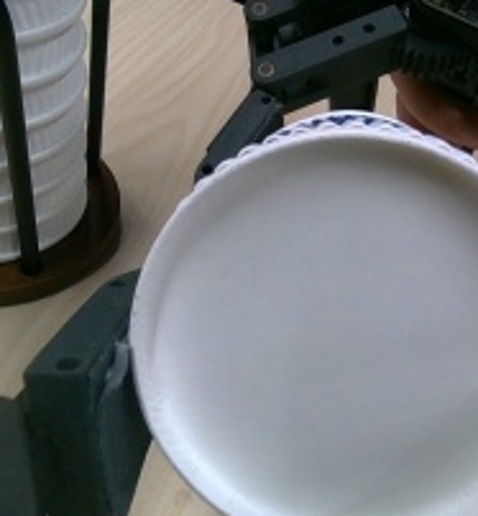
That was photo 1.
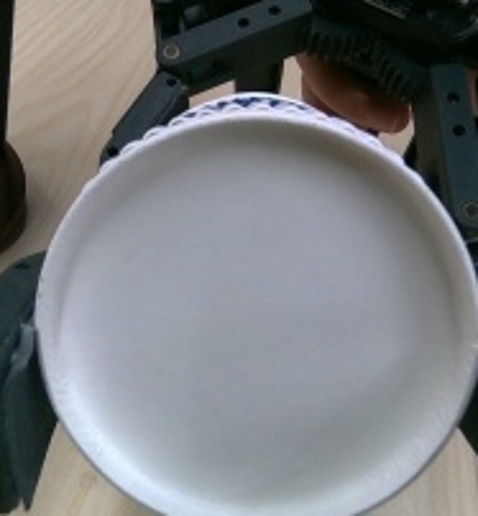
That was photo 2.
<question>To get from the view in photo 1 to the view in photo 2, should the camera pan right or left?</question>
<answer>right</answer>
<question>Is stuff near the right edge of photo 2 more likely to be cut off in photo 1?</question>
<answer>yes</answer>
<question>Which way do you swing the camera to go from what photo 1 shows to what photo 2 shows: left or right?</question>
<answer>right</answer>
